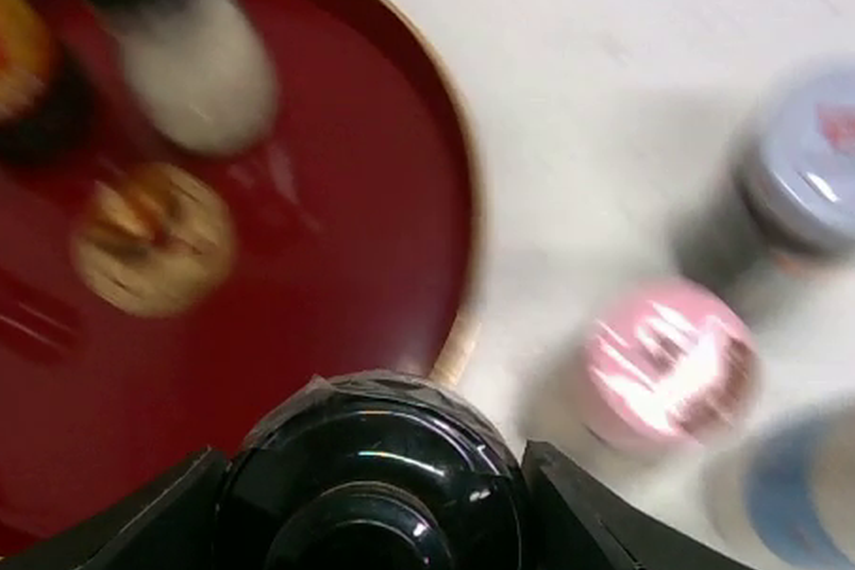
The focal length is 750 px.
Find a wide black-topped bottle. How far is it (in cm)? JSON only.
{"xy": [378, 538], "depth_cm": 11.1}
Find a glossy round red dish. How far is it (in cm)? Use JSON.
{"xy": [4, 446], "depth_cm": 32.1}
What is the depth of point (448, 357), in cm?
30.3
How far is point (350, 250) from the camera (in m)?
0.33
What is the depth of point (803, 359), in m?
0.31
